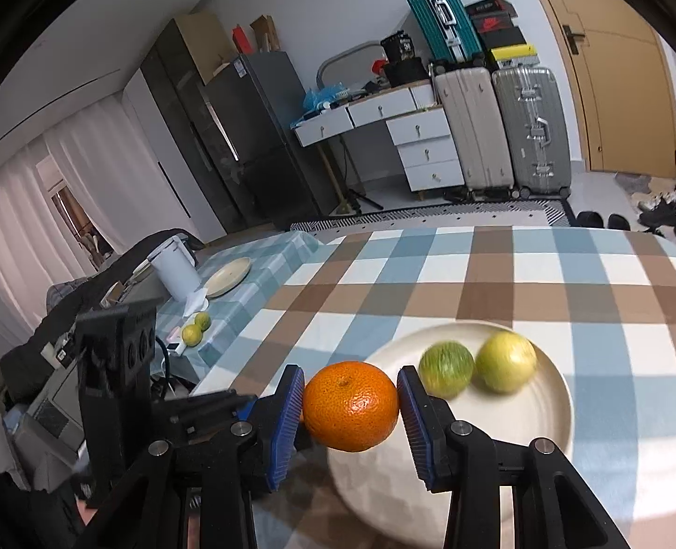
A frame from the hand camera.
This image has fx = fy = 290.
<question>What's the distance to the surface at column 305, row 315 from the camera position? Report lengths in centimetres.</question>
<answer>about 41.9 centimetres</answer>
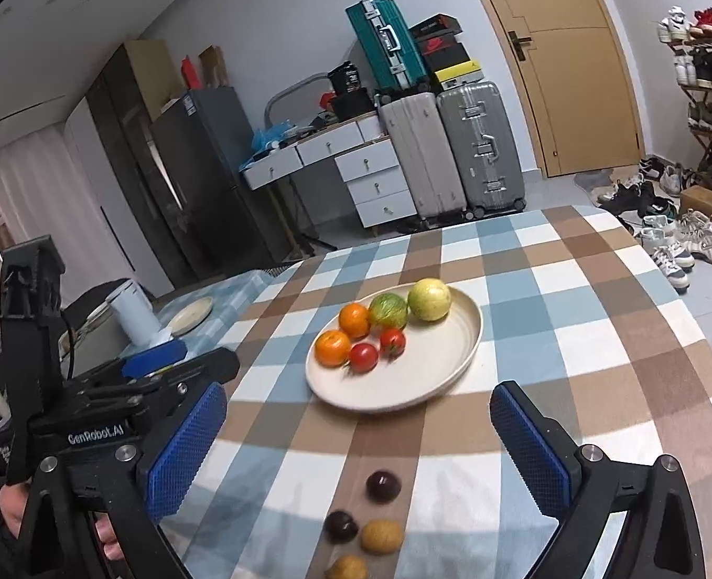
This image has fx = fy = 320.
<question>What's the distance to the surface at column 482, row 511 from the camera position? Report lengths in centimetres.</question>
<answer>about 16.9 centimetres</answer>
